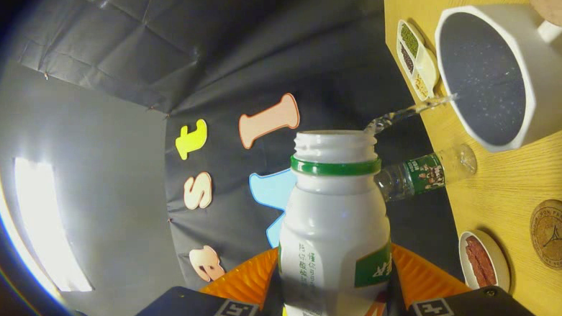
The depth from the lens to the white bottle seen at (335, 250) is 8.8 centimetres.
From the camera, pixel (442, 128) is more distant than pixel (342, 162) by 35.7 centimetres.
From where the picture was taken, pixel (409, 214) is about 60.9 centimetres away.
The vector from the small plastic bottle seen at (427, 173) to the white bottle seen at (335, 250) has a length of 27.6 centimetres.
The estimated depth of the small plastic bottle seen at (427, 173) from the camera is 29.1 centimetres.
